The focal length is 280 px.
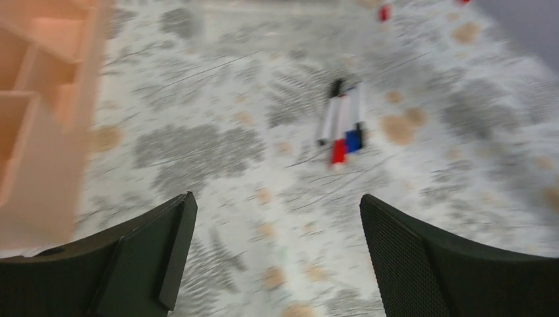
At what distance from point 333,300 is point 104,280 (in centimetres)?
22.0

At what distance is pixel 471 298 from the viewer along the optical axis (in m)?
0.062

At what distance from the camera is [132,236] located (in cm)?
8.7

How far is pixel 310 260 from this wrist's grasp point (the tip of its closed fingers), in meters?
0.138

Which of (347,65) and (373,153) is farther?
(347,65)

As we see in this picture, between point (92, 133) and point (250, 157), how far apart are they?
159 millimetres

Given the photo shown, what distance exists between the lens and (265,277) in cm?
24.8

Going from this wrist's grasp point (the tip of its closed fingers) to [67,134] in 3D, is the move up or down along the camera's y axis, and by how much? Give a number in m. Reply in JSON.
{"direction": "up", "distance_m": 0.041}

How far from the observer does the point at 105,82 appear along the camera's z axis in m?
0.312

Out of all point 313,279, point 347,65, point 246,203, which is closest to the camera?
point 313,279

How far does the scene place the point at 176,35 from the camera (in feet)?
1.200

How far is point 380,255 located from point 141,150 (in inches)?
9.81

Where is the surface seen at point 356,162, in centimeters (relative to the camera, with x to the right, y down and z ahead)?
(8.7, 0.1, 32.5)

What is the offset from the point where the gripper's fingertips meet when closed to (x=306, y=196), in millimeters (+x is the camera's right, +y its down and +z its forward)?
(28, 17, 143)

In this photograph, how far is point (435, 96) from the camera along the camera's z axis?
1.333ft

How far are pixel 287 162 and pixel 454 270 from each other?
0.243m

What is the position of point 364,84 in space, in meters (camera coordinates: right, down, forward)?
(0.115, -0.105, 0.389)

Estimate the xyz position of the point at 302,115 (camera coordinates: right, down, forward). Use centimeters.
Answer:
(2.6, -5.5, 34.2)

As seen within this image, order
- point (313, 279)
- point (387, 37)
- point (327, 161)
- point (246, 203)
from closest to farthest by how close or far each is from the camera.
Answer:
1. point (313, 279)
2. point (246, 203)
3. point (327, 161)
4. point (387, 37)

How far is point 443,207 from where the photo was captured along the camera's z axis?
318mm

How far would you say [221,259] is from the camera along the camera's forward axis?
24.8 cm

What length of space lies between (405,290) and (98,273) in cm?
9.2

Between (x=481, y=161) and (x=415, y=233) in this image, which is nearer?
(x=415, y=233)

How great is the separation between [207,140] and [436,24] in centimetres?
46.2

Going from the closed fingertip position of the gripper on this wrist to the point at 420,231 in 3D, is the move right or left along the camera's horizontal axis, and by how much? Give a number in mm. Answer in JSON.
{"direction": "right", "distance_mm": 47}

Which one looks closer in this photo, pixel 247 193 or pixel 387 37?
pixel 247 193

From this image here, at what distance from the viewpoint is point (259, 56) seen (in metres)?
0.376
